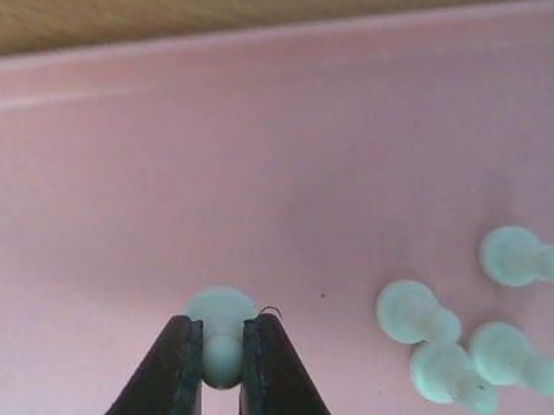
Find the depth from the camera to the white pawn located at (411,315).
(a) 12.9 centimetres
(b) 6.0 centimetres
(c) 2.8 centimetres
a
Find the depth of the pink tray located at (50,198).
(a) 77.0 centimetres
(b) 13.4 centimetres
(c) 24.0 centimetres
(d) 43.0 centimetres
b
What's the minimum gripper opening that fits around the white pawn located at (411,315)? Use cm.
1.5 centimetres
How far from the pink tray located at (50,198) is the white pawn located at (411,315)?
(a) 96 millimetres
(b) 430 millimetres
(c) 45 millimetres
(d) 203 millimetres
a
